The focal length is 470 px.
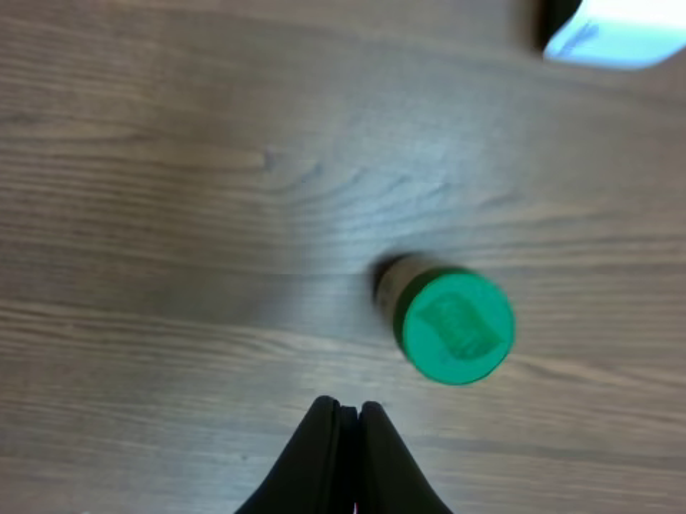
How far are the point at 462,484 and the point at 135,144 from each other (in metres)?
0.35

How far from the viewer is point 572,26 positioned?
28.2 cm

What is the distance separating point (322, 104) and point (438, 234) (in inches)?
4.85

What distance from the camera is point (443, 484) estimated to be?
366 millimetres

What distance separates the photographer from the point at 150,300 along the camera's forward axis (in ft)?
1.06

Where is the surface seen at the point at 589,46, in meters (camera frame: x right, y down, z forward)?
(0.162, -0.138, 0.299)

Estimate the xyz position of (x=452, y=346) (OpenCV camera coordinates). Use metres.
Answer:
(0.061, 0.050, 0.258)

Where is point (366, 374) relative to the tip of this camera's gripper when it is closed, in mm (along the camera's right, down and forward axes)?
(17, 54, 251)

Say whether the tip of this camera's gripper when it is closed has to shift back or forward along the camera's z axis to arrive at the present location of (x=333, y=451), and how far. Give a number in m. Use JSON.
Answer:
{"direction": "back", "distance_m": 0.020}

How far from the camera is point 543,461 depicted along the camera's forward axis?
14.70 inches

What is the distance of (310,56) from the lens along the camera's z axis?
31.4cm

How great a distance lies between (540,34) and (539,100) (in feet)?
0.15

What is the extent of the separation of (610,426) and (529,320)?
121mm

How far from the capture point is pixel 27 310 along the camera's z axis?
0.31 m

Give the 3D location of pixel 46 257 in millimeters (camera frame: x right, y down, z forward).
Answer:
(-198, 1, 311)

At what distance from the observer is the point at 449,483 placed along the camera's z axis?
14.41 inches

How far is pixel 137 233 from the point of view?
0.32 m

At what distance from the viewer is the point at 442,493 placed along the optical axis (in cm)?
36.7

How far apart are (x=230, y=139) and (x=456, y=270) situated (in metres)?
0.17

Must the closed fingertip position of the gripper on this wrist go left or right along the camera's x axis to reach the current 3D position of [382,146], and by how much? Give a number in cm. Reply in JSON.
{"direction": "right", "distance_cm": 2.7}

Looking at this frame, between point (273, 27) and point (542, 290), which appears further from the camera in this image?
point (542, 290)

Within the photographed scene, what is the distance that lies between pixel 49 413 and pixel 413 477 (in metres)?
0.35

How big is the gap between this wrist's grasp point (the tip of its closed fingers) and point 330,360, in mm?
251

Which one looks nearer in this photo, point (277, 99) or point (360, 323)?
point (277, 99)
